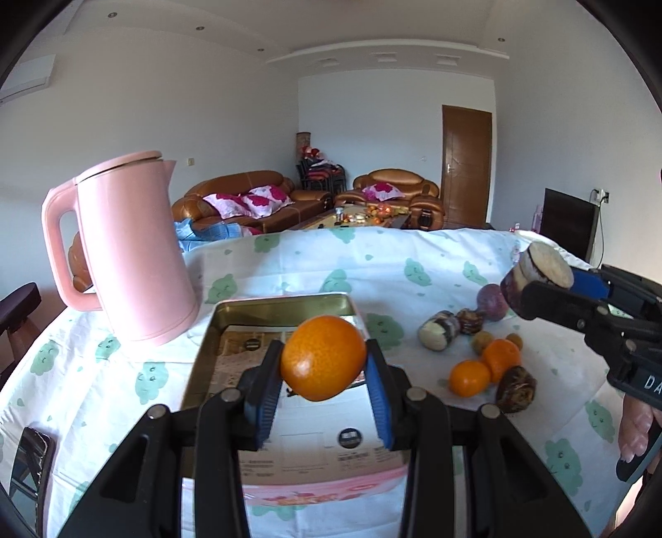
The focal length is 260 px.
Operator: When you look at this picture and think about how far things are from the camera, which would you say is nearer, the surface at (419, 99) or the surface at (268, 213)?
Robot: the surface at (268, 213)
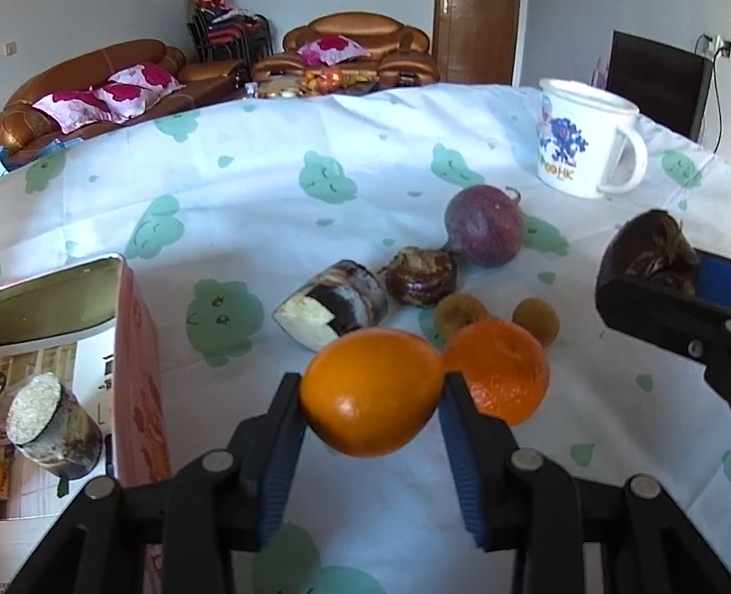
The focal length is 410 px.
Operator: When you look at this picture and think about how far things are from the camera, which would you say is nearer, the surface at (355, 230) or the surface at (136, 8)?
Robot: the surface at (355, 230)
